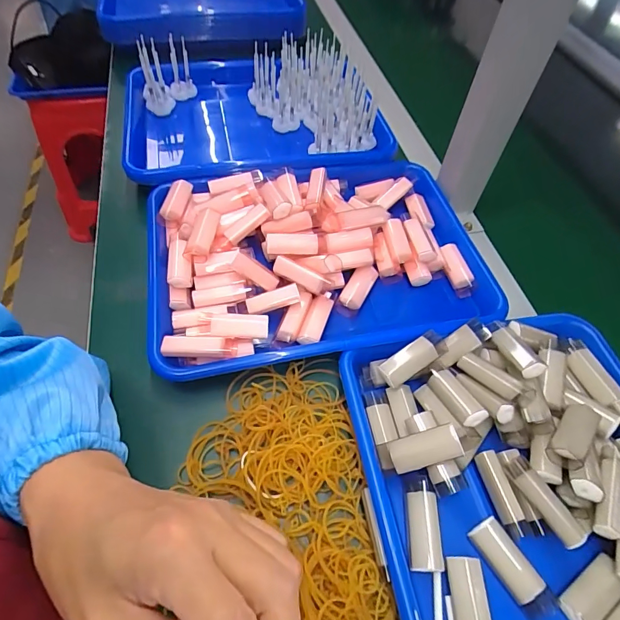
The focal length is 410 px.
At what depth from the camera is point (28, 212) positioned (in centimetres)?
138.2

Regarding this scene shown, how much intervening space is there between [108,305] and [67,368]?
160 mm

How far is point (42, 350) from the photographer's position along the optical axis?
277 millimetres

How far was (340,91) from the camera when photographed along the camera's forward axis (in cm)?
59.2

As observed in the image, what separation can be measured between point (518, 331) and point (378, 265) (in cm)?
14.4

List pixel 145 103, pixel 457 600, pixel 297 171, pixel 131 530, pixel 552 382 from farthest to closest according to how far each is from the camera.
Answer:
pixel 145 103 → pixel 297 171 → pixel 552 382 → pixel 457 600 → pixel 131 530

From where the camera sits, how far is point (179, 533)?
0.168 metres

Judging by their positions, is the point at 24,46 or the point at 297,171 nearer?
the point at 297,171

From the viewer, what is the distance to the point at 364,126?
0.516 metres

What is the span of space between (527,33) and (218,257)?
1.085ft

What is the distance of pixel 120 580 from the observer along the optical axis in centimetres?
16.6

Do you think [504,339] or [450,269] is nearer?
[504,339]

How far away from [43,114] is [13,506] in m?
1.172

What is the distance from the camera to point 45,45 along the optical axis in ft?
3.273

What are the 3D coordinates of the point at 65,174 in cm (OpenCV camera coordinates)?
(-72.1, -39.9, 121.1)

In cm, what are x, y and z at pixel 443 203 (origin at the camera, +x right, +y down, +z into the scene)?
(15.2, -12.1, 46.7)

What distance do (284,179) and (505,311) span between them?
262 mm

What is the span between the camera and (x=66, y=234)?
1358mm

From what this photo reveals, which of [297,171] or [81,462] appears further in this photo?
[297,171]

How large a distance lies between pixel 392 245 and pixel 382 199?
0.268ft

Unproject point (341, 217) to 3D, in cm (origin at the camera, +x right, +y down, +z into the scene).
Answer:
(3.3, -9.6, 42.6)

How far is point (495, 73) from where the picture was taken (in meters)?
0.375

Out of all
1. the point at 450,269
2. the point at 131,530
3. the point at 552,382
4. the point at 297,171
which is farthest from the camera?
the point at 297,171
